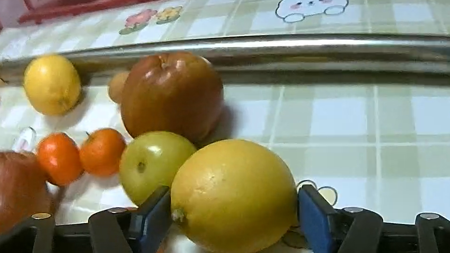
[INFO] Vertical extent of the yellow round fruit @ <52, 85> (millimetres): 49
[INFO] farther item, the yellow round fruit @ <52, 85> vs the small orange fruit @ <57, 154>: yellow round fruit
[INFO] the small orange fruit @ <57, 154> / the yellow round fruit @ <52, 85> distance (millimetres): 81
